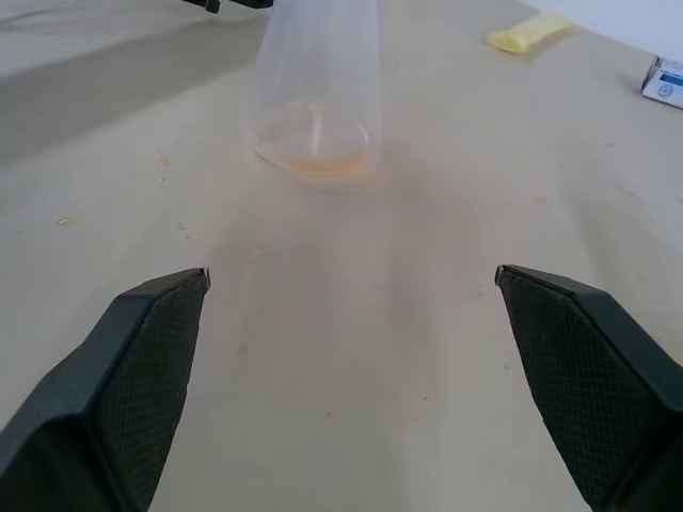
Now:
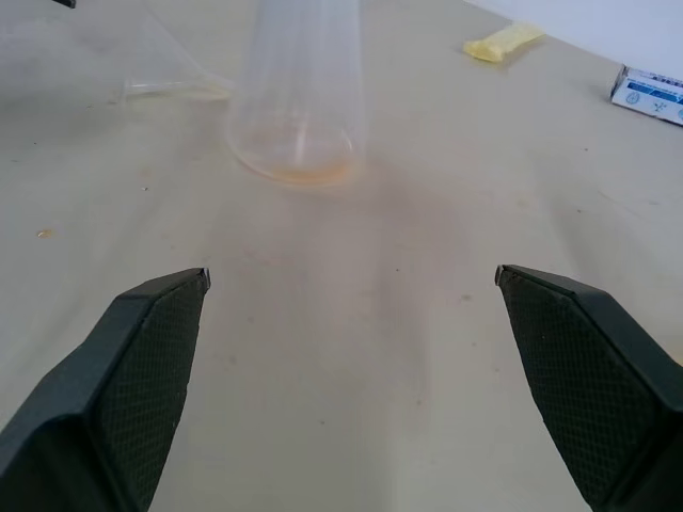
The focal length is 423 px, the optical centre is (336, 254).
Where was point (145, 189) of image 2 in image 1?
[162, 180]
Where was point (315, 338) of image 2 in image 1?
[323, 332]
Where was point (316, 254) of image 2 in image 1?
[328, 248]
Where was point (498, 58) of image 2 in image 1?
[523, 49]
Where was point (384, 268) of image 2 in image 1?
[396, 263]
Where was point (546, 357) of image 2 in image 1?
on the gripper
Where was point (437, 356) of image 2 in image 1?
[445, 354]
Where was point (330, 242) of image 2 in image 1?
[342, 236]
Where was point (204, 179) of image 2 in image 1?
[220, 171]
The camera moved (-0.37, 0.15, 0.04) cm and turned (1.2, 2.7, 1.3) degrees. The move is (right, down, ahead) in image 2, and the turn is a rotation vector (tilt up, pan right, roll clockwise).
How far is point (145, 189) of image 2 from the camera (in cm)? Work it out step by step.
Match in image 1: (162, 180)
Lens distortion: small
Without the rotation = (162, 180) rotated by (-1.2, -2.7, -1.3) degrees = (137, 192)
Parallax in x = 137 - 145 = -8 px, too small to triangulate
Depth ~ 21.7 cm
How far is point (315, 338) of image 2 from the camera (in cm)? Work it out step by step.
Match in image 1: (323, 332)
Lens distortion: small
Without the rotation = (323, 332) rotated by (-1.2, -2.7, -1.3) degrees = (305, 342)
Parallax in x = 305 - 315 = -10 px
Pixels from centre = 305 - 336 = -31 px
Depth = (focal length * move right - pixels from centre * move ahead) / parallax = (423 * (-0.37) - (-31) * 0.04) / (-10) = (-156.51 - (-1.24)) / (-10) = -155.27 / (-10) = 15.5 cm
